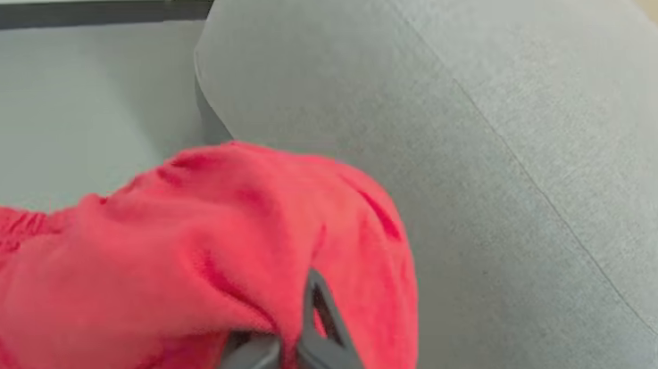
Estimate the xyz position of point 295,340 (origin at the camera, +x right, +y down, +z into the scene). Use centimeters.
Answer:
(-0.6, 3.0, 8.1)

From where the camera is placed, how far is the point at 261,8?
1.466 feet

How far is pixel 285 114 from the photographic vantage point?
0.454m

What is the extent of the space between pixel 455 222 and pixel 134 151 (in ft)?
1.351

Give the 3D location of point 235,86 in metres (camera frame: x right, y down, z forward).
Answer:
(-0.103, -0.107, 0.488)

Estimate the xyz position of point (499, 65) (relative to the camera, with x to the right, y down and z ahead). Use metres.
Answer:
(0.143, -0.099, 0.403)

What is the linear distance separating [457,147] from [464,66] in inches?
2.72

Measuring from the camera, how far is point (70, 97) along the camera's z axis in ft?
1.812

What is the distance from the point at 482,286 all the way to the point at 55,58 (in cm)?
59.7

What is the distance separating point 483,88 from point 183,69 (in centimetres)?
48.3

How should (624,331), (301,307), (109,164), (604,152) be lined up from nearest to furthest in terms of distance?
(301,307), (624,331), (604,152), (109,164)

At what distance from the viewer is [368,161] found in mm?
408

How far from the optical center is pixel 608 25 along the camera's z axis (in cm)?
58.3

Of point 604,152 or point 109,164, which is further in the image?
point 109,164

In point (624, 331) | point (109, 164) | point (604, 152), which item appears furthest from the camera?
point (109, 164)

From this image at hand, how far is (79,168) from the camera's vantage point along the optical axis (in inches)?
19.79

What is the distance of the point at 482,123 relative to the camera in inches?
14.94

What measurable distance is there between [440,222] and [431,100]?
102 mm

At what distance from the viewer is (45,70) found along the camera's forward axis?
55.4 cm

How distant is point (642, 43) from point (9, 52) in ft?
2.711

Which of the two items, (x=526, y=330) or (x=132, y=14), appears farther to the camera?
(x=132, y=14)

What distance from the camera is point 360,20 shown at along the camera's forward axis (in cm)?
40.3
